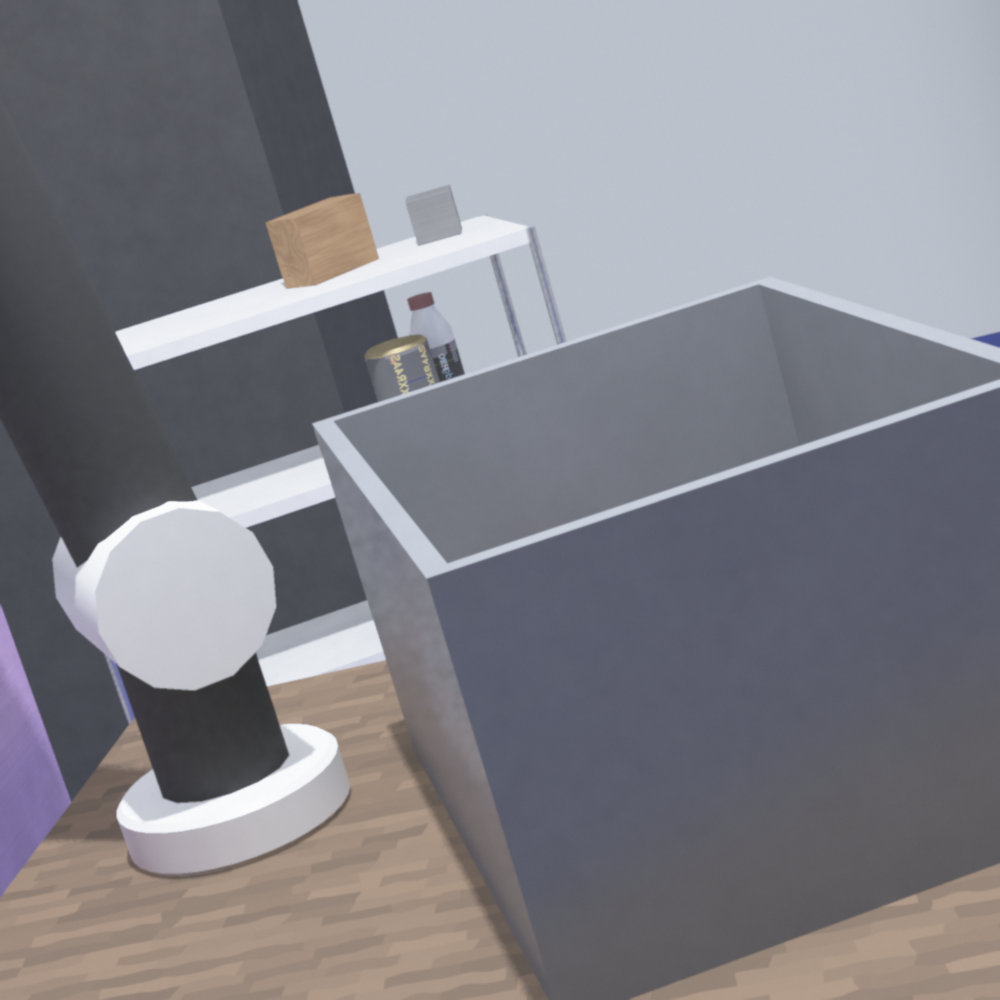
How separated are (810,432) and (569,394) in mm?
150

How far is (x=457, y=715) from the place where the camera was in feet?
3.267

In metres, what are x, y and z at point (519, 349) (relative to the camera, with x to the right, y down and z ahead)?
(0.024, -0.182, 2.628)

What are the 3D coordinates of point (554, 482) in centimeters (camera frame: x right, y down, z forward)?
(3.4, -1.1, 134.0)

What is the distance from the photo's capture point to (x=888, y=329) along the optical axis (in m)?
1.139

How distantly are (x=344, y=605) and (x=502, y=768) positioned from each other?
237.8cm

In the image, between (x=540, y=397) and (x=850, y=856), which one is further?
(x=540, y=397)

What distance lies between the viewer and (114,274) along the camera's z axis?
3212mm

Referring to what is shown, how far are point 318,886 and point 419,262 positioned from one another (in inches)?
49.16

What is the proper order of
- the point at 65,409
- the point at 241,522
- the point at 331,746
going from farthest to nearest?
the point at 241,522 → the point at 331,746 → the point at 65,409

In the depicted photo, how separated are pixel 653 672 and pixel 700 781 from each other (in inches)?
2.24

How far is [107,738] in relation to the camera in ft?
11.289

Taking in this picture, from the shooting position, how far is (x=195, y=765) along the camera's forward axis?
4.196ft

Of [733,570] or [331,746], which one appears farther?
[331,746]

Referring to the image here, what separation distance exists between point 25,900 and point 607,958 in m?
0.469

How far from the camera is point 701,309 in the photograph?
1337mm

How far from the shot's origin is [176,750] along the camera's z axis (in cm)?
127.9

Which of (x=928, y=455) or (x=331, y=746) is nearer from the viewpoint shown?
(x=928, y=455)

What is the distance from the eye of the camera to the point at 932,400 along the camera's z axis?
1.109 metres

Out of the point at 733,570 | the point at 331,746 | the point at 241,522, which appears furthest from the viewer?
the point at 241,522

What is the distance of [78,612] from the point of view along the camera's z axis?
126.8 centimetres

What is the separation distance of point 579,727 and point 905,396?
0.303 metres

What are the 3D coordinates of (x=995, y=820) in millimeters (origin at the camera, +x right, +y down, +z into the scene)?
(231, 149, 1010)
